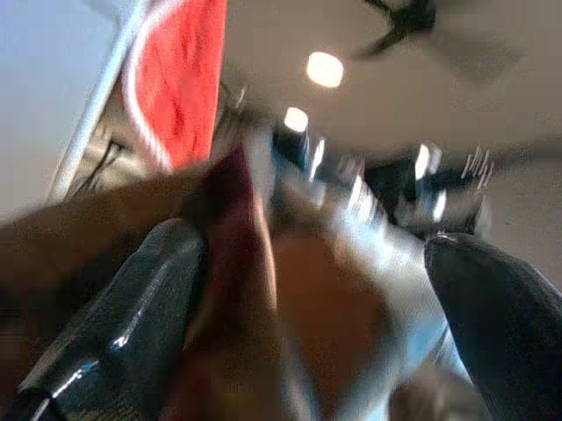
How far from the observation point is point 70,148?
0.267 metres

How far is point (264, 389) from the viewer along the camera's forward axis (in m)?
0.078

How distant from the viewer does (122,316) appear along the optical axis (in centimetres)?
6.2

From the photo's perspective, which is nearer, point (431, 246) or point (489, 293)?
point (489, 293)

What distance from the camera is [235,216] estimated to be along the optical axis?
0.098 metres

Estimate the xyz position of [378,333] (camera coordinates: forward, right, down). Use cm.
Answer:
(9.5, 2.5, 3.3)

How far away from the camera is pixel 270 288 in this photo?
8.8cm

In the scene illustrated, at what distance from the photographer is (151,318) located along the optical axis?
67mm

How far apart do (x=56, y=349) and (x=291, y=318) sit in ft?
0.166

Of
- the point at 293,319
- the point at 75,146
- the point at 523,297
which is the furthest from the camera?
the point at 75,146

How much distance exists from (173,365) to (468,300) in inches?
2.73

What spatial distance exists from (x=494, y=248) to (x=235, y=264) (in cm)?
6.4

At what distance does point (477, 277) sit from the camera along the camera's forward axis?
0.081 m

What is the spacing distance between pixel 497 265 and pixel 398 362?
0.038 meters

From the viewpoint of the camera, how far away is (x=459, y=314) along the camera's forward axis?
8.7cm

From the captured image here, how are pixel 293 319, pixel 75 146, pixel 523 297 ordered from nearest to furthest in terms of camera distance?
pixel 523 297
pixel 293 319
pixel 75 146

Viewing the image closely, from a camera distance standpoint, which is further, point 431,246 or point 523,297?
point 431,246

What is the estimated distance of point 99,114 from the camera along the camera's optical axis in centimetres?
28.1

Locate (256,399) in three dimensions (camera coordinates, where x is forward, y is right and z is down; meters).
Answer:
(0.076, -0.006, 0.041)

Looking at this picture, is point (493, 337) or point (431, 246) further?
point (431, 246)

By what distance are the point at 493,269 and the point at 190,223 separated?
0.240ft

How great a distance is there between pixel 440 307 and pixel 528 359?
3.6 cm

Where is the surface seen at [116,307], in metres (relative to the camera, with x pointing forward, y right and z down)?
(0.063, -0.030, 0.017)
